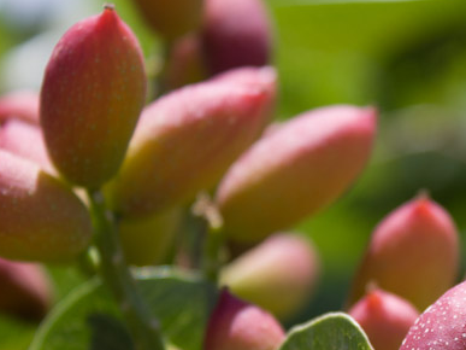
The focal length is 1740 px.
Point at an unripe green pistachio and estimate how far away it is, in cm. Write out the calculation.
Pixel: (93, 99)
Endpoints: (78, 184), (107, 5)
Size in the image = √((107 - 78)² + (184 - 5)²) = 181 px
True size ≈ 2.0 cm
Depth = focal length × true size / size in the image = 1740 × 2.0 / 181 = 19.2 cm
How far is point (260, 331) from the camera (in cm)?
19.4
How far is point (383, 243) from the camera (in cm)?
21.0
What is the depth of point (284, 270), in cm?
25.3
